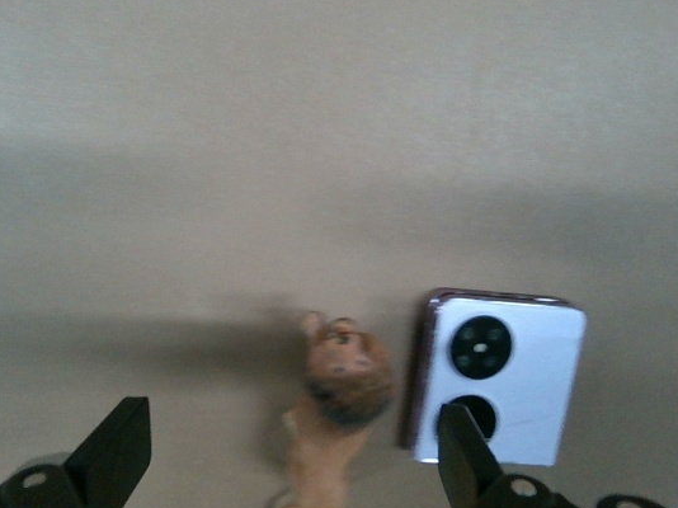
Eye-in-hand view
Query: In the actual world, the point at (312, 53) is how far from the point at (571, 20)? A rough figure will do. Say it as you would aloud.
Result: One hundred seventeen millimetres
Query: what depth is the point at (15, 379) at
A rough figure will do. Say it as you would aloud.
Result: Two hundred twenty-three millimetres
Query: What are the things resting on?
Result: They are on a plain, greyish-beige surface.
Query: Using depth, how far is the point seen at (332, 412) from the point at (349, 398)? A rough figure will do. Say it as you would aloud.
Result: Nine millimetres
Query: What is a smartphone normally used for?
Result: It is normally used for calls, messages, taking photos and running apps.
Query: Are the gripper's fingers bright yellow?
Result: No, the gripper's fingers are black.
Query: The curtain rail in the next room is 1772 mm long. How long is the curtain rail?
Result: The curtain rail is 1772 mm long.
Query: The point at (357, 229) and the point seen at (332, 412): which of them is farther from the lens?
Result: The point at (357, 229)
